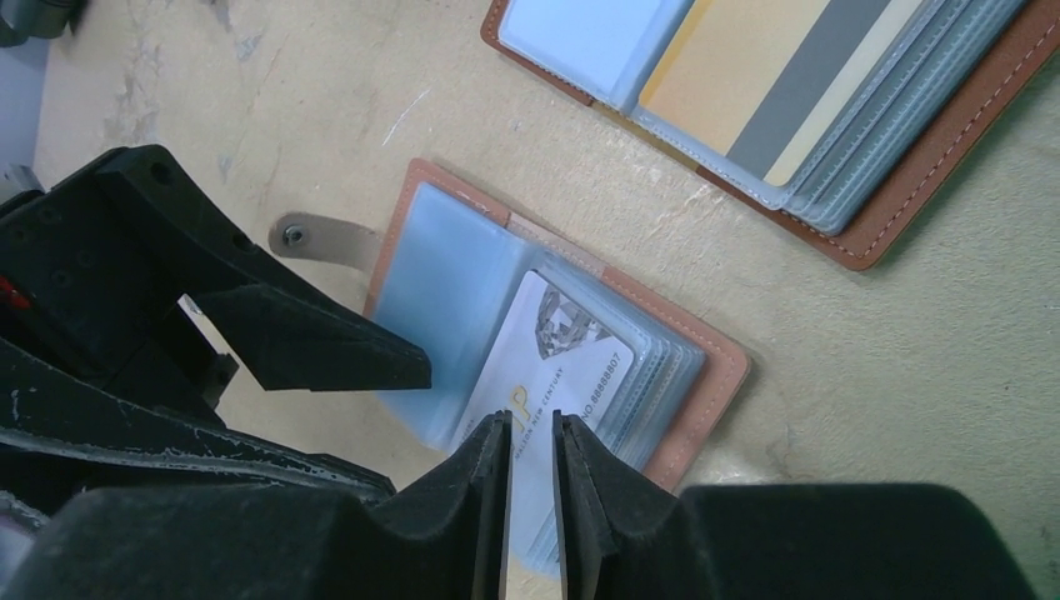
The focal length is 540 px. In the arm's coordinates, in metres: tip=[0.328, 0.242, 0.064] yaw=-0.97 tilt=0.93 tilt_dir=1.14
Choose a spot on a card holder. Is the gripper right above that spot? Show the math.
Card holder: at (929, 144)
Going straight down, the gripper lands at: (582, 387)
Gap right in the picture ≈ 0.088 m
Gap up in the picture ≈ 0.067 m
Picture right, in the arm's axes = (cos(yaw), sin(yaw)) = (cos(-0.97), sin(-0.97)) = (0.565, -0.825)
Picture up, in the arm's axes = (-sin(yaw), cos(yaw)) = (0.825, 0.565)
Move = gap right × picture right + gap up × picture up = 0.088 × (0.565, -0.825) + 0.067 × (0.825, 0.565) = (0.105, -0.035) m
New position = tip + move = (0.328, 0.242) + (0.105, -0.035) = (0.433, 0.207) m
Distance to move = √(0.105² + (-0.035)²) = 0.111 m
Lined up (within 0.02 m)? 0.111 ≥ 0.02, so no
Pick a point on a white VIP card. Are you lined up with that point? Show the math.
White VIP card: at (558, 361)
Going straight down, the gripper lands at: (582, 387)
Gap right in the picture ≈ -0.011 m
Gap up in the picture ≈ 0.007 m
Picture right, in the arm's axes = (cos(yaw), sin(yaw)) = (cos(-0.97), sin(-0.97)) = (0.565, -0.825)
Picture up, in the arm's axes = (-sin(yaw), cos(yaw)) = (0.825, 0.565)
Move = gap right × picture right + gap up × picture up = -0.011 × (0.565, -0.825) + 0.007 × (0.825, 0.565) = (0.000, 0.013) m
New position = tip + move = (0.328, 0.242) + (0.000, 0.013) = (0.328, 0.255) m
Distance to move = √(0.000² + 0.013²) = 0.013 m
Lined up (within 0.02 m)? 0.013 < 0.02, so yes
